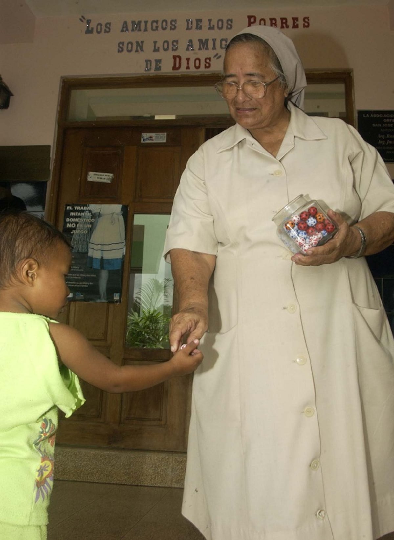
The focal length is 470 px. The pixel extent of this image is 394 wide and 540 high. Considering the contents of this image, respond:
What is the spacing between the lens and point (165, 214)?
340 centimetres

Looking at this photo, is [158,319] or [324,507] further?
[158,319]

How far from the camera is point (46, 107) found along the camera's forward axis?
11.7 feet

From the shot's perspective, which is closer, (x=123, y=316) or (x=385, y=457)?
(x=385, y=457)

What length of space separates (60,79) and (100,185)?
913 mm

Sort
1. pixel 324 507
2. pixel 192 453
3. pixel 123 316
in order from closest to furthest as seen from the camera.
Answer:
pixel 324 507, pixel 192 453, pixel 123 316

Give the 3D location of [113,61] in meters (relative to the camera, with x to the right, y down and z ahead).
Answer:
(-0.65, -1.60, 3.61)

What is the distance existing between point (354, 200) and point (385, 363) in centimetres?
41

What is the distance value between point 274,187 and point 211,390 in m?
0.54

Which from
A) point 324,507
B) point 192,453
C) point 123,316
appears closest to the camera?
point 324,507

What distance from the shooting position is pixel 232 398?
1.11m

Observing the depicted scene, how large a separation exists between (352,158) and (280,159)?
0.20m

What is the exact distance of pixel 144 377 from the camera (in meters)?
1.14

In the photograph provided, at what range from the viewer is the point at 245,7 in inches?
139

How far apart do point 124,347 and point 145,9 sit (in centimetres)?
257

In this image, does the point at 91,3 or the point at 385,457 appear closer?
the point at 385,457

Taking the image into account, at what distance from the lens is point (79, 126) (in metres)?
3.55

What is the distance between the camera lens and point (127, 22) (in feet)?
12.0

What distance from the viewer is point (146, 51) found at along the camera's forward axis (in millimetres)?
3590

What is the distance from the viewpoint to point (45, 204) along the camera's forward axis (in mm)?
3457

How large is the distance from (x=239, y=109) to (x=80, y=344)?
79 centimetres

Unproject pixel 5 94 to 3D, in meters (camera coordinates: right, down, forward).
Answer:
(-1.45, -1.33, 3.55)

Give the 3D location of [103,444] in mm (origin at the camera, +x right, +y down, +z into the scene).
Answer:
(-618, 1157, 3115)
